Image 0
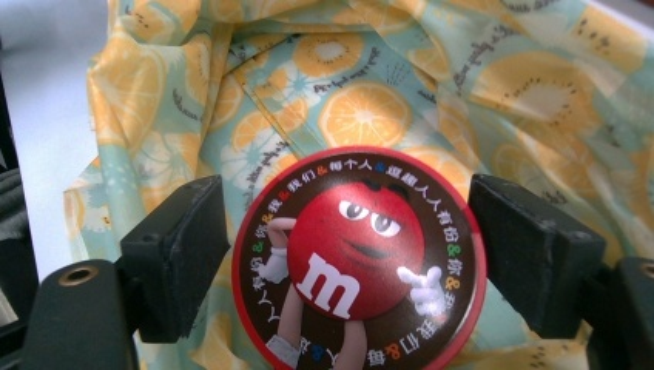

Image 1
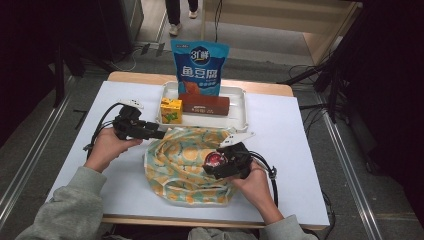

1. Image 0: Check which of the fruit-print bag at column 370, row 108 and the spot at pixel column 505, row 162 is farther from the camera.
fruit-print bag at column 370, row 108
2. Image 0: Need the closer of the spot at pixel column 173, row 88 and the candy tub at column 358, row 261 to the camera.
candy tub at column 358, row 261
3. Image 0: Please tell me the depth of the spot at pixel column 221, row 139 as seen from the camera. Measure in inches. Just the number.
8.1
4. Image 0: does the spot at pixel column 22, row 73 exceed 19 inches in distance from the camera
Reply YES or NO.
NO
